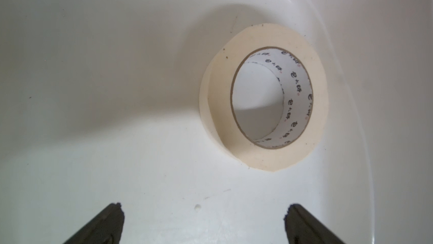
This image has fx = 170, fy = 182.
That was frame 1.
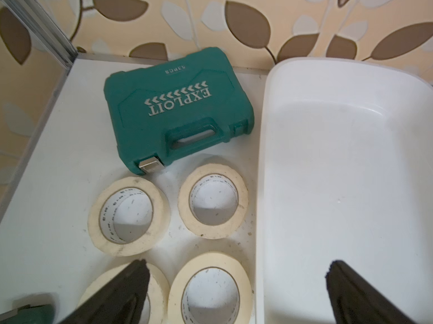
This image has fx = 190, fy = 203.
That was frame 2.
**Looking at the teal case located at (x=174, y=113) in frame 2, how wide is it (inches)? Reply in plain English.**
The width of the teal case located at (x=174, y=113) in frame 2 is 9.3 in.

